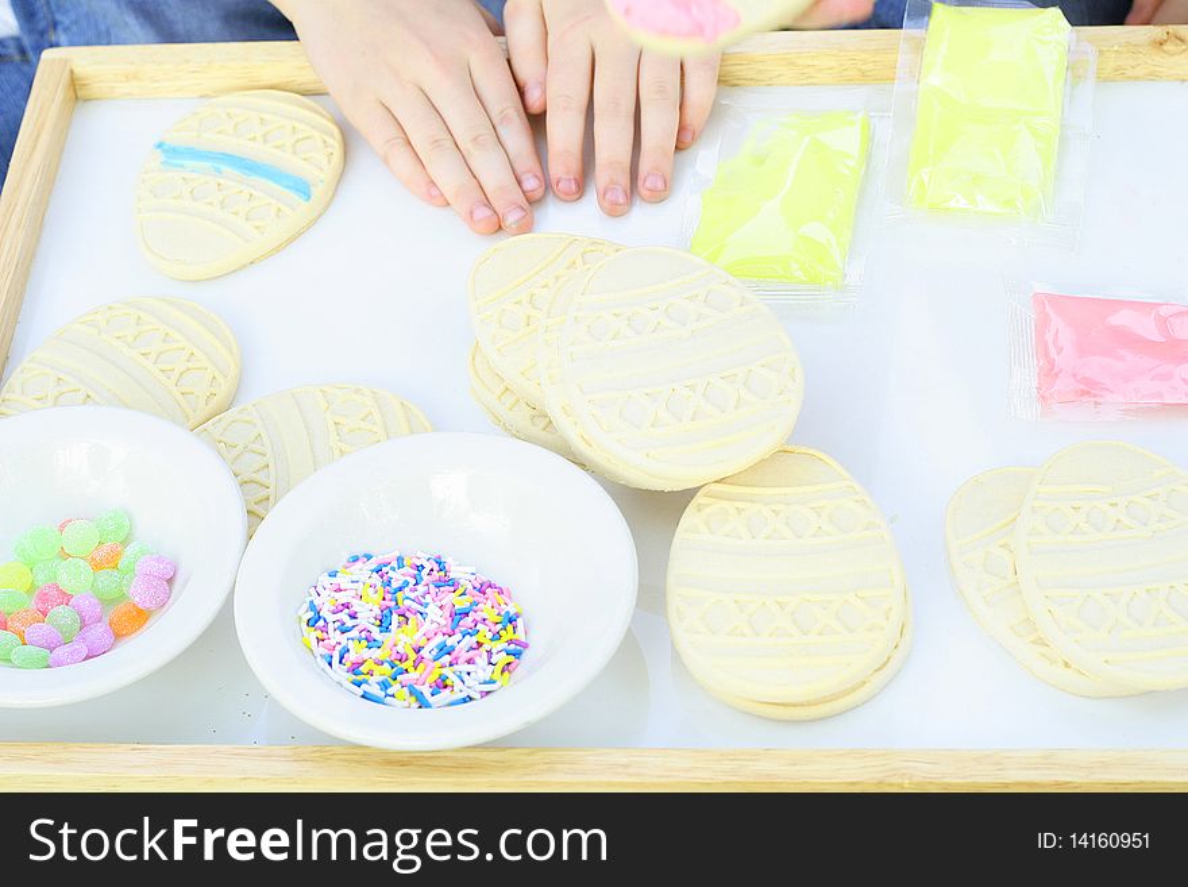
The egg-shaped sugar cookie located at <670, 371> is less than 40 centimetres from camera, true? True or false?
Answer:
false
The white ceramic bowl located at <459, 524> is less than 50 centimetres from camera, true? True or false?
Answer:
false
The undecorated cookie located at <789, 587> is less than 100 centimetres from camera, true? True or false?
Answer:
true
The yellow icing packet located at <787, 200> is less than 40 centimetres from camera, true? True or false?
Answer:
false
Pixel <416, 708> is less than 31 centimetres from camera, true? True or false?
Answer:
false
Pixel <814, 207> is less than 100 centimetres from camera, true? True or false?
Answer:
true
